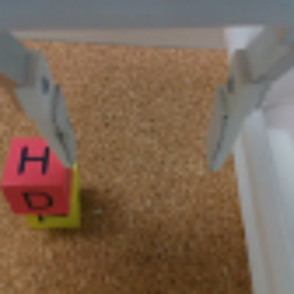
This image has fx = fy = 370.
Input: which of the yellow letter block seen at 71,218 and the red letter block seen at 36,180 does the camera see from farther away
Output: yellow letter block
